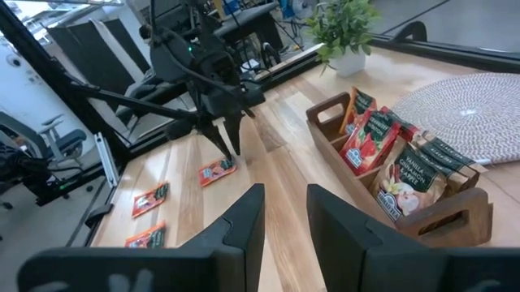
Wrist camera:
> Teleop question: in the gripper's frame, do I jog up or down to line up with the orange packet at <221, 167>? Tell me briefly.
Shift down.
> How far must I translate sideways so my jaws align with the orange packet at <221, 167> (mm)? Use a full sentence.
Seen from the wrist camera, the orange packet at <221, 167> is offset from the fingertips by 85 millimetres left.
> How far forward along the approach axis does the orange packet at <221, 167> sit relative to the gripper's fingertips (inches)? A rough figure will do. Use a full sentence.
The forward offset of the orange packet at <221, 167> from the gripper's fingertips along the approach axis is 14 inches.
